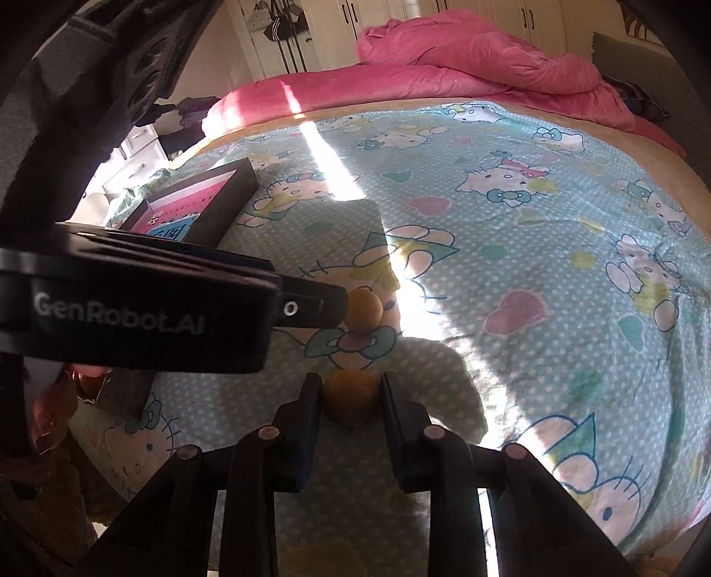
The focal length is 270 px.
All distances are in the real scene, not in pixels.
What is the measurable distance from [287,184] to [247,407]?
9.49 inches

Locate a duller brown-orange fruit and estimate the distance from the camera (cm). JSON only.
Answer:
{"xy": [351, 399], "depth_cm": 10.4}

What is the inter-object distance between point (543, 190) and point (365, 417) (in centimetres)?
24.1

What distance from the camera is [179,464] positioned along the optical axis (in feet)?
0.185

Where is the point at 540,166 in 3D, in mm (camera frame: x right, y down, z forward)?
(206, -159, 215)

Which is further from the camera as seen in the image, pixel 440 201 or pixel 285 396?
pixel 440 201

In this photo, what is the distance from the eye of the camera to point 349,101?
0.550 m

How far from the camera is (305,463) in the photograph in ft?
0.236

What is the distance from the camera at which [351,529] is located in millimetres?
83

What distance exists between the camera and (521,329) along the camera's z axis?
11.6 centimetres

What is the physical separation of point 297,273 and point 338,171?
6.26 inches

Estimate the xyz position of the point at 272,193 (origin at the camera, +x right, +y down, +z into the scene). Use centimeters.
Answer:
(-8.7, -12.8, 27.0)

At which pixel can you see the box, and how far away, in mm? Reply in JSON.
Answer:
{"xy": [231, 200], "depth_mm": 247}

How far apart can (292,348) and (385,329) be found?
2.05 inches

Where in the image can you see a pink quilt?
(480,58)

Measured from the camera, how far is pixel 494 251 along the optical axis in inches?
6.08

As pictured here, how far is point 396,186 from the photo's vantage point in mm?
228

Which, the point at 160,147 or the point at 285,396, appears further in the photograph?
the point at 160,147

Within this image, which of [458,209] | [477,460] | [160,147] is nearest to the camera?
[477,460]

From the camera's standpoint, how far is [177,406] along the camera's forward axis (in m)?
0.136
